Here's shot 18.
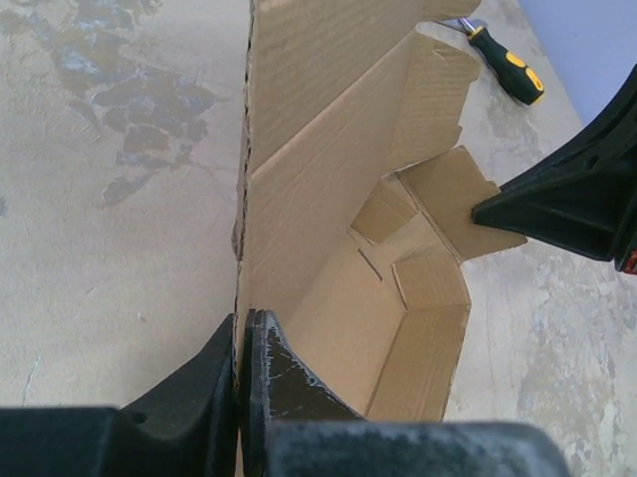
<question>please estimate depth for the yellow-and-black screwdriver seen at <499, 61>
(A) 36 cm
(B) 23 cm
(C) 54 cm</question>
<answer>C</answer>
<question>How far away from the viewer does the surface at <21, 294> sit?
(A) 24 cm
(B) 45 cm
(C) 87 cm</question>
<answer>A</answer>
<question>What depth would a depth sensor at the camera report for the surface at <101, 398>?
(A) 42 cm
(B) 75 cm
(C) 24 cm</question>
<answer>C</answer>
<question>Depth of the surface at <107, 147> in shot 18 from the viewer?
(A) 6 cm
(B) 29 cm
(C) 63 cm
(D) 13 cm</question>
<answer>B</answer>
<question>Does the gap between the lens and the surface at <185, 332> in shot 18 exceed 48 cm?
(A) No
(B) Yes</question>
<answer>A</answer>
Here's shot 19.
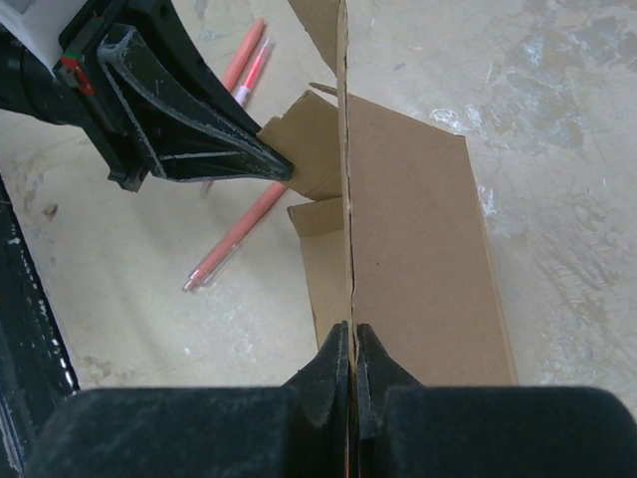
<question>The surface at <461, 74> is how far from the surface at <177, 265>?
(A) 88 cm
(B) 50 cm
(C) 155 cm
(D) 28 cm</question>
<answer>D</answer>
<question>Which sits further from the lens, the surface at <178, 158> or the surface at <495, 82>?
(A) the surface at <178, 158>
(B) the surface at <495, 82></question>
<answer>B</answer>
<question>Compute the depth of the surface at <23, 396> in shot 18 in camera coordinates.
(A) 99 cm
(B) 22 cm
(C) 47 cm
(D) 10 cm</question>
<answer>B</answer>
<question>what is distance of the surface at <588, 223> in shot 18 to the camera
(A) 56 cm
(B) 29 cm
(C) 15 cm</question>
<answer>B</answer>
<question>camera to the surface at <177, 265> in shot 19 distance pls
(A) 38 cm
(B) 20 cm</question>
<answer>A</answer>
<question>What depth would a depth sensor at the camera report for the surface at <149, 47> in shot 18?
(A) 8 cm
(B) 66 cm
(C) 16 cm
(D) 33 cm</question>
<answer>D</answer>
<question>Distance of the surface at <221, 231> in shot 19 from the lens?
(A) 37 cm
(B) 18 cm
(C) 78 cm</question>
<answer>A</answer>
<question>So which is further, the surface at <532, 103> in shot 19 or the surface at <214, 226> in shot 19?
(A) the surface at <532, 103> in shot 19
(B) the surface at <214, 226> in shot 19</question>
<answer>B</answer>
